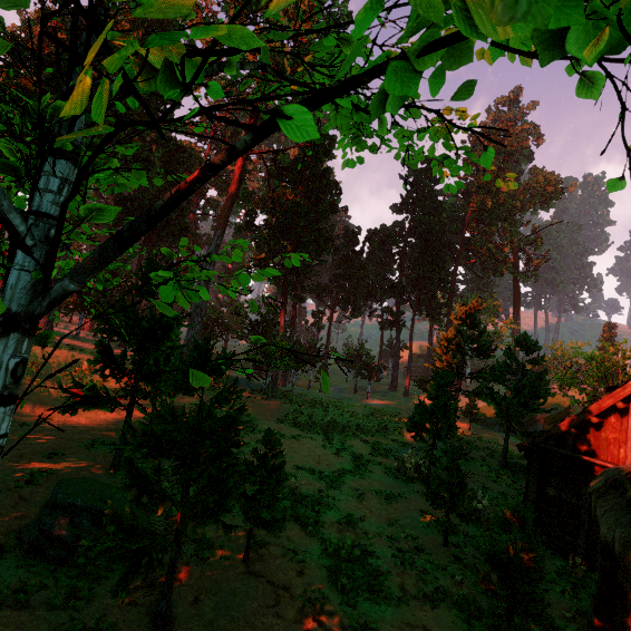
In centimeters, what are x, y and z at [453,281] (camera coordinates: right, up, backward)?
(2092, 524, -5330)

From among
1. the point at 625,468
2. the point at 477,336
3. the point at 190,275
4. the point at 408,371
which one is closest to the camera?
the point at 190,275

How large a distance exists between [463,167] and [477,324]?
2686 cm

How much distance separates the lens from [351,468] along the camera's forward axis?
784 inches

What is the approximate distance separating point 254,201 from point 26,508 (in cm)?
3072

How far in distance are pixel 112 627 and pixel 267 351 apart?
22843 mm

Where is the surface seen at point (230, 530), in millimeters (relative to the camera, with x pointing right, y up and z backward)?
(-1669, -4219, -7248)

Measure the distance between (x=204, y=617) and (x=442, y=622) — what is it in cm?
596

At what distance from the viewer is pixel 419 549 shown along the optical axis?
12.7m

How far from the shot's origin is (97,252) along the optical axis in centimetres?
326

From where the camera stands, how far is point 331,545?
38.8ft

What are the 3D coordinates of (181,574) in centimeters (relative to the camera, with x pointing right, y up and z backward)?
(-350, -676, -969)

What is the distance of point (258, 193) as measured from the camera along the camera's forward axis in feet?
250

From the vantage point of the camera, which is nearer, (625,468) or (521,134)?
(625,468)

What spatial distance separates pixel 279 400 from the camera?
30338 millimetres

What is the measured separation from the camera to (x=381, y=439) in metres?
26.8

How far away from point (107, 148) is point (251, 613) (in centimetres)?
1026

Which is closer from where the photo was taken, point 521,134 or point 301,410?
point 301,410

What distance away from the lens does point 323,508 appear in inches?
579

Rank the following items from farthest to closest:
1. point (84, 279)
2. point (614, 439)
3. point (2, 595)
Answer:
point (614, 439) → point (2, 595) → point (84, 279)

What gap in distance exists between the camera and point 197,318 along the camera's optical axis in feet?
112

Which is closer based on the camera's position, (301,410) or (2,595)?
(2,595)

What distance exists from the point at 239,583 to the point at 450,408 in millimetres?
13615
